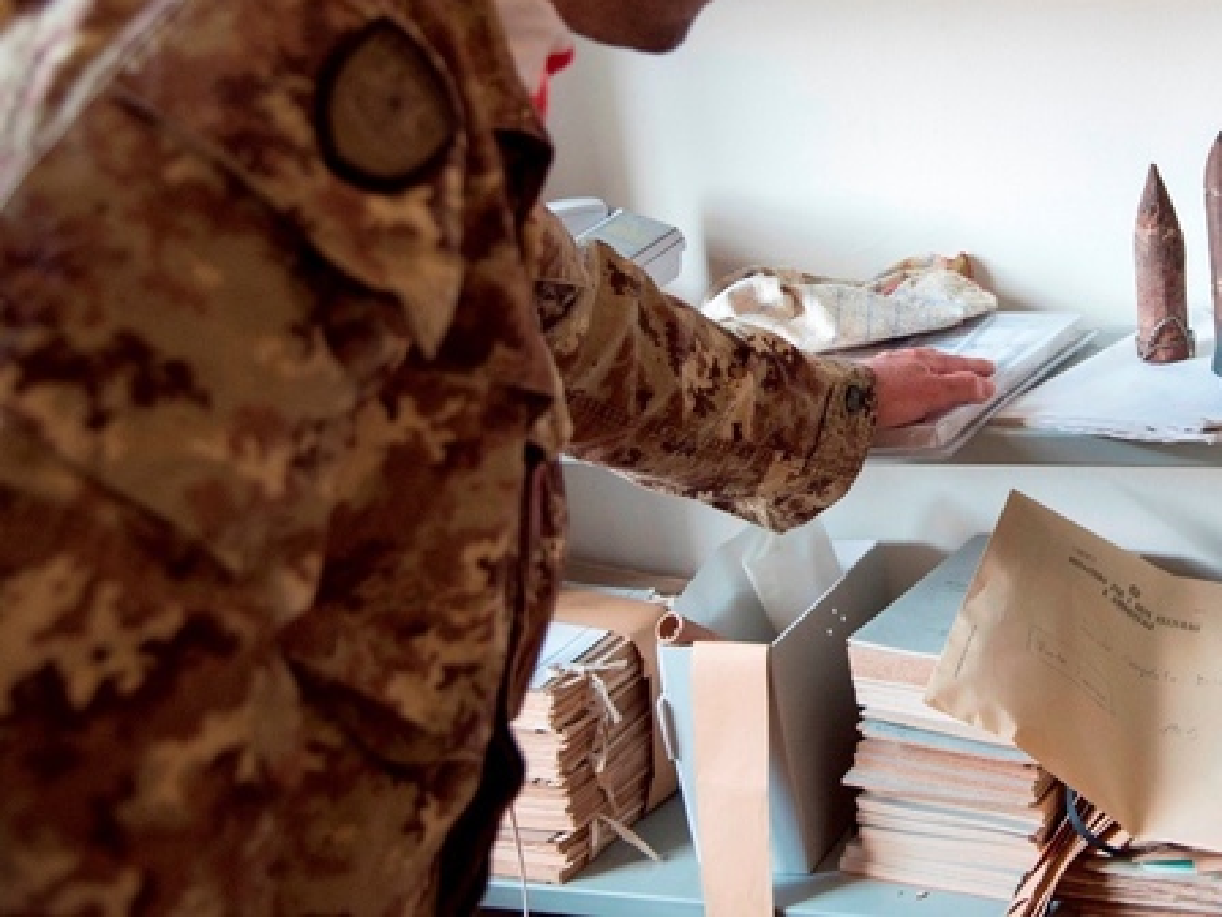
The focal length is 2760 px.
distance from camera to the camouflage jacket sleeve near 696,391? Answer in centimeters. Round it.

206 cm

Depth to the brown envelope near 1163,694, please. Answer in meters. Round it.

2.37 m

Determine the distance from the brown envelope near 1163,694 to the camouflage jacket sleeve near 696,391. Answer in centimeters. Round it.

56 cm

